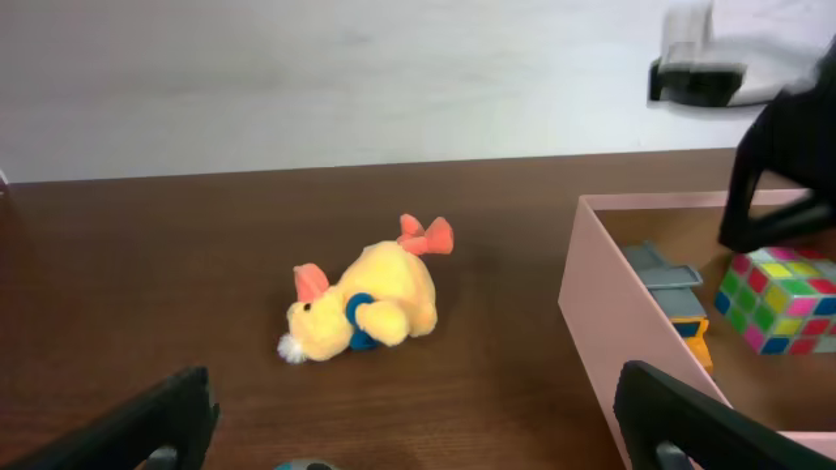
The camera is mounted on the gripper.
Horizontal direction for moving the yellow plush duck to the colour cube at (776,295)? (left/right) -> right
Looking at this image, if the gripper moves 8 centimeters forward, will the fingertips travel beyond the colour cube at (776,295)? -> No.
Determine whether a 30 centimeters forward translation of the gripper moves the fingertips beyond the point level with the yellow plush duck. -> Yes.
